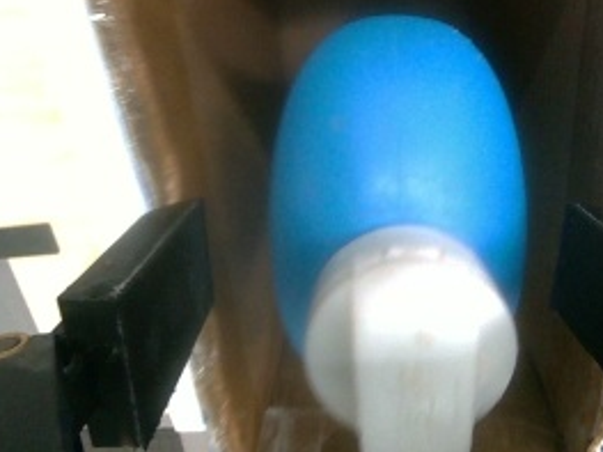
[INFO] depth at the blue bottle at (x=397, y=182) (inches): 2.9
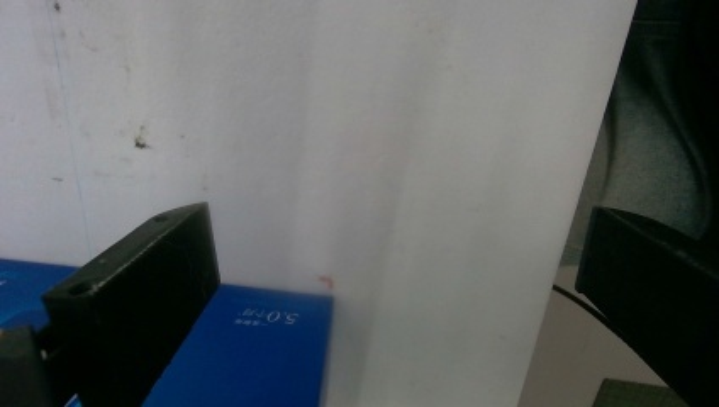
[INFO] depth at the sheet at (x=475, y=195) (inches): 8.6
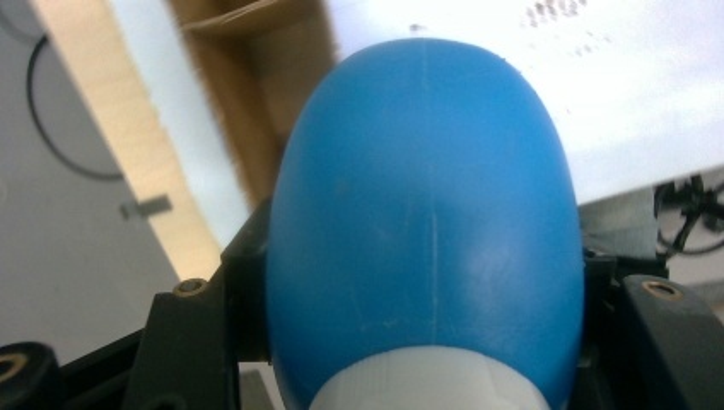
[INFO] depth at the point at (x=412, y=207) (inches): 2.4
